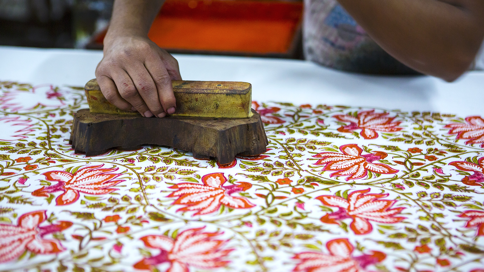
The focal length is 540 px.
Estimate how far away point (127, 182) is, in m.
0.628
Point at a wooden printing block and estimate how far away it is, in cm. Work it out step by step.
Position in the image: (172, 128)
Edges: (72, 127), (263, 129)
Size in the image = √((263 - 72)² + (129 - 127)²) = 191 px
Real size ≈ 24.5 cm
Distance from the camera = focal length × real size / size in the image = 540 × 24.5 / 191 = 69.3 cm
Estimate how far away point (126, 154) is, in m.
0.694
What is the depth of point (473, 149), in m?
0.724
